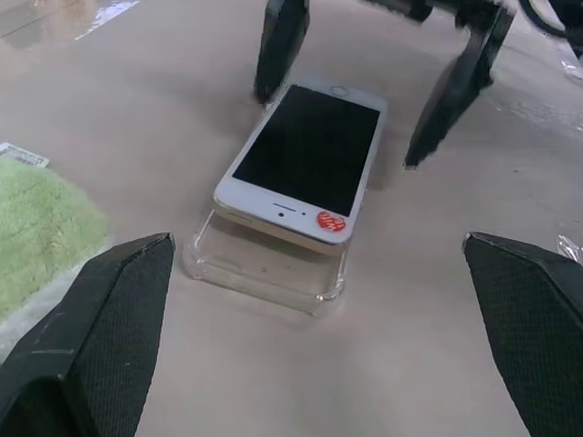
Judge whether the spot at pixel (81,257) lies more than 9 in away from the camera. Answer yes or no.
No.
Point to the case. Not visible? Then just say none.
(266,274)
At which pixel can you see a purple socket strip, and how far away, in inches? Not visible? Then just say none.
none
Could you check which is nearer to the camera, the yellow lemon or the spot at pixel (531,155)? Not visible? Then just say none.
none
